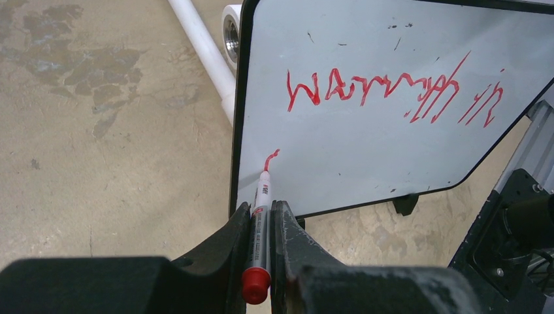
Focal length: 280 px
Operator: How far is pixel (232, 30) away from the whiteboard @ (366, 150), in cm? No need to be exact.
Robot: 14 centimeters
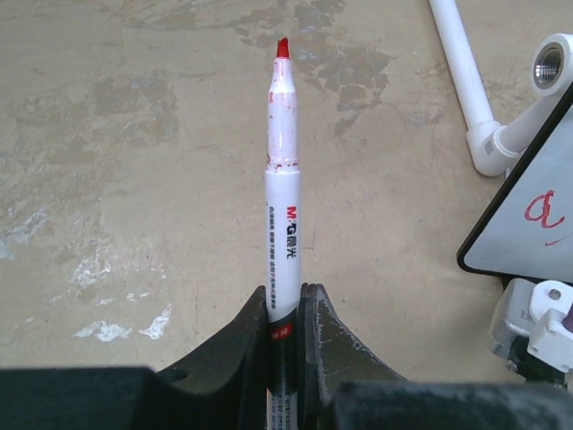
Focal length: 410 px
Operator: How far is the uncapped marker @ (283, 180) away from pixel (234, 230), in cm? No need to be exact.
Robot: 26 centimeters
